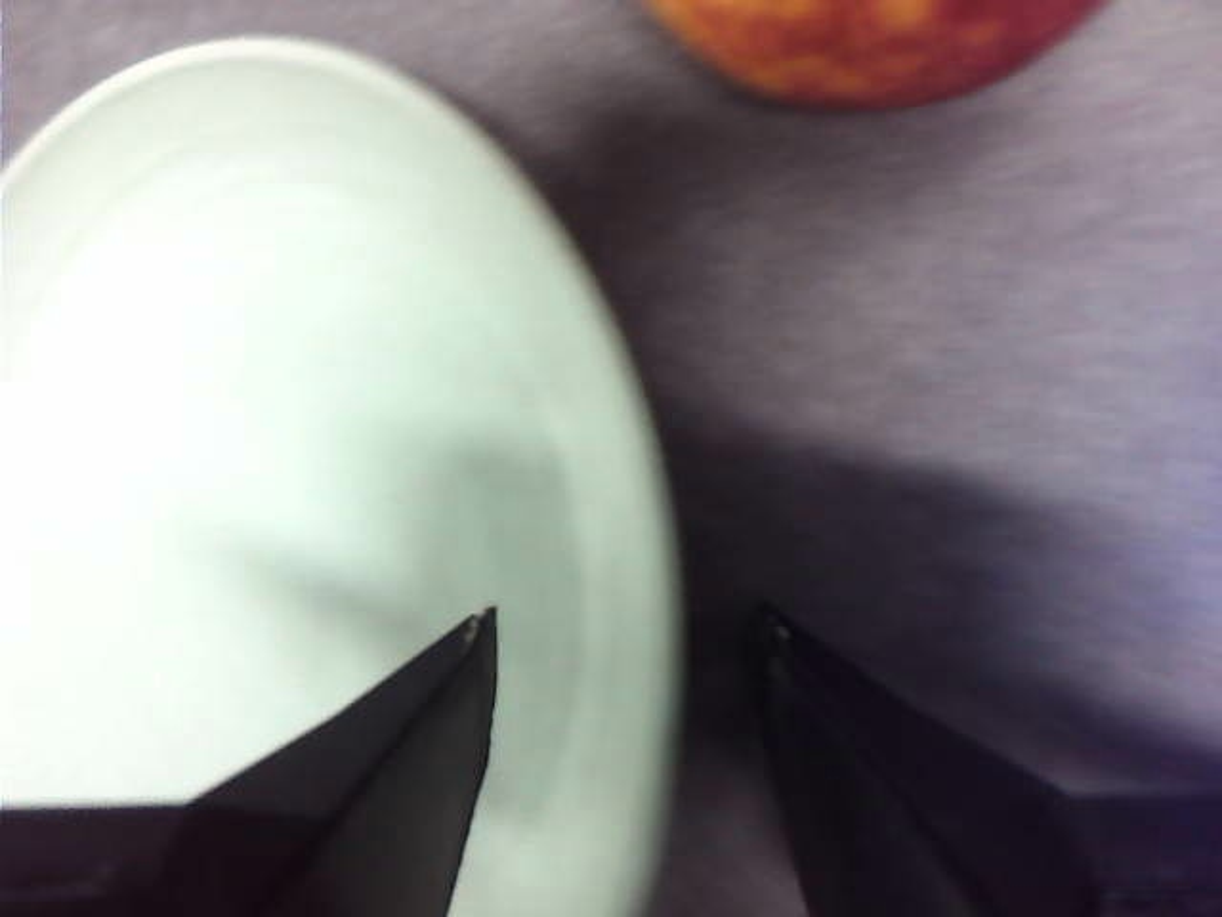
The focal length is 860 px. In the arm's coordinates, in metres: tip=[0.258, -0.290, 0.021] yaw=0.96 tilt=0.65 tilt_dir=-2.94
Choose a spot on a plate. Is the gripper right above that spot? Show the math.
Plate: at (325, 415)
Spot straight below the gripper: (624, 635)
Error right in the image ≈ -0.065 m
Error up in the image ≈ 0.039 m
Image right, in the arm's axes = (cos(yaw), sin(yaw)) = (cos(0.96), sin(0.96)) = (0.574, 0.819)
Image up, in the arm's axes = (-sin(yaw), cos(yaw)) = (-0.819, 0.574)
Move = error right · image right + error up · image up = -0.065 · (0.574, 0.819) + 0.039 · (-0.819, 0.574) = (-0.069, -0.031) m
Goal = tip + move = (0.258, -0.290) + (-0.069, -0.031) = (0.189, -0.321) m
Distance to move = √((-0.069)² + (-0.031)²) = 0.076 m
Lined up (within 0.02 m)? 0.076 ≥ 0.02, so no
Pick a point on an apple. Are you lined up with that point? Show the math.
Apple: at (816, 52)
Spot straight below the gripper: (624, 635)
Error right in the image ≈ 0.041 m
Error up in the image ≈ 0.067 m
Image right, in the arm's axes = (cos(yaw), sin(yaw)) = (cos(0.96), sin(0.96)) = (0.574, 0.819)
Image up, in the arm's axes = (-sin(yaw), cos(yaw)) = (-0.819, 0.574)
Move = error right · image right + error up · image up = 0.041 · (0.574, 0.819) + 0.067 · (-0.819, 0.574) = (-0.031, 0.072) m
Goal = tip + move = (0.258, -0.290) + (-0.031, 0.072) = (0.227, -0.218) m
Distance to move = √((-0.031)² + 0.072²) = 0.078 m
Lined up (within 0.02 m)? 0.078 ≥ 0.02, so no
